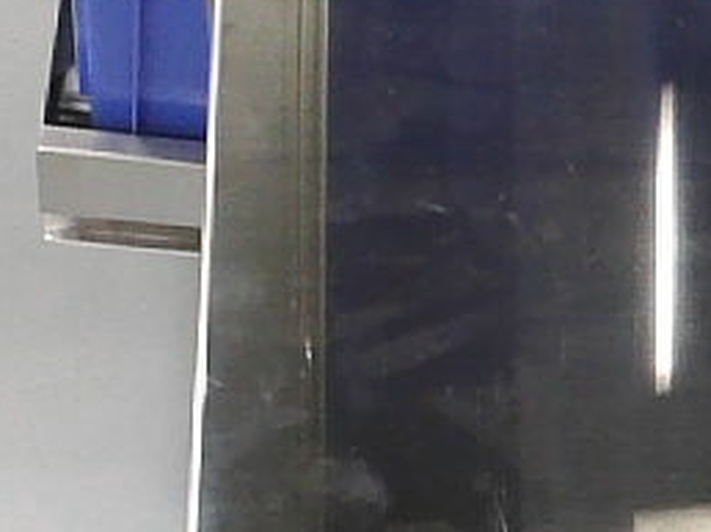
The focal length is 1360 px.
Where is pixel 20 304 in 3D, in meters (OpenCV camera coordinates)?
(-0.300, 0.036, 1.234)

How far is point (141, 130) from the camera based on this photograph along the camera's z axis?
101.5cm

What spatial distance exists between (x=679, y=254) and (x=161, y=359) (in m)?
0.914

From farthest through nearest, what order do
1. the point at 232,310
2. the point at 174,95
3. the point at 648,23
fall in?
the point at 174,95 → the point at 648,23 → the point at 232,310

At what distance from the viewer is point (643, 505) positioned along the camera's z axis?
11.61 inches

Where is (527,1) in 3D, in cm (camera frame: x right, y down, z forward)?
(4.9, -7.4, 38.7)

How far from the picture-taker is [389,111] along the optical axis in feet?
1.183

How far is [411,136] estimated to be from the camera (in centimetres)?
35.6

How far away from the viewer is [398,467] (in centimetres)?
29.6

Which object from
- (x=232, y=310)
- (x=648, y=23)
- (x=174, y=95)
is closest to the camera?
(x=232, y=310)

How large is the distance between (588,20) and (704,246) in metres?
0.080

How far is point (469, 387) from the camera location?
1.019 feet

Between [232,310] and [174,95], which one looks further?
[174,95]

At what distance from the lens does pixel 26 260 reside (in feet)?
4.130

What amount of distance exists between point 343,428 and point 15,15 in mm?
1207

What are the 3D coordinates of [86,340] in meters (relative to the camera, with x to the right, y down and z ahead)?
(-0.239, 0.067, 1.220)

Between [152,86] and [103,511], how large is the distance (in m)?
0.378

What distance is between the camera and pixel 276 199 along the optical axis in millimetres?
340

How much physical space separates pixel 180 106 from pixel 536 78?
2.129ft

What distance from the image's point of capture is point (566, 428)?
1.002 feet

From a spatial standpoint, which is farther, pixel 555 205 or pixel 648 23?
pixel 648 23

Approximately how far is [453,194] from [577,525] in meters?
0.095
